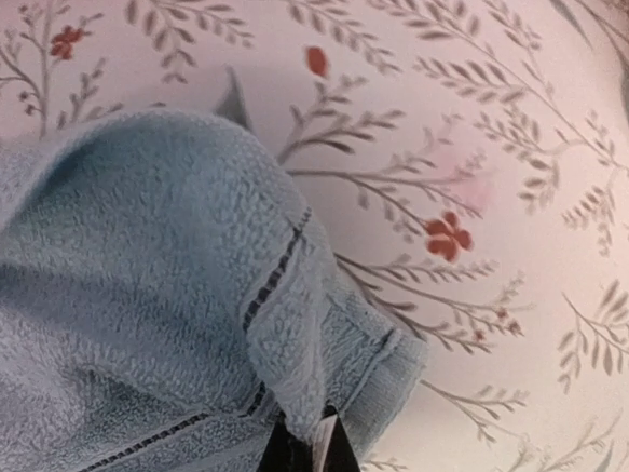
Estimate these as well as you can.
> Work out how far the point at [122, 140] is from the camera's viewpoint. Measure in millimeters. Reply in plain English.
From where the picture was taken, the point at [122, 140] is about 87 millimeters away.
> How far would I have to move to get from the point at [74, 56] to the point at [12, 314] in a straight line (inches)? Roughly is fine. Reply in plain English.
The actual distance between the point at [74, 56] and the point at [12, 314] is close to 3 inches.
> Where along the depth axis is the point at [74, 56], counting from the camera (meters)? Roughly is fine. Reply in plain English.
The z-distance from the camera to the point at [74, 56] is 0.09 meters.
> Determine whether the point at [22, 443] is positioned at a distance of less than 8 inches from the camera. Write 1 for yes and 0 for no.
1
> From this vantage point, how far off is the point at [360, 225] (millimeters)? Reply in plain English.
From where the picture was taken, the point at [360, 225] is about 100 millimeters away.
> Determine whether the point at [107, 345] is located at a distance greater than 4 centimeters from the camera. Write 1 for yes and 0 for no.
1
